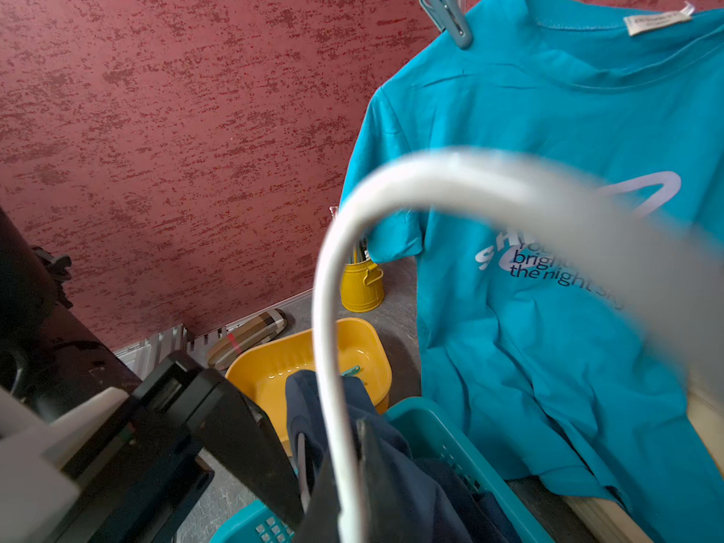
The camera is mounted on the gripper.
estimated depth of pixel column 322, row 302 (millimetres):
65
pixel column 383, row 478 observed depth (millimetres):
72
range pixel column 383, row 478 to pixel column 322, row 302 (millimetres):
42
Euclidean pixel column 192, row 498–pixel column 487, row 486 (millimetres):
249
lens-to-pixel column 583, row 143 distance (millimetres):
297
distance camera to pixel column 109, row 383 (millimetres):
146
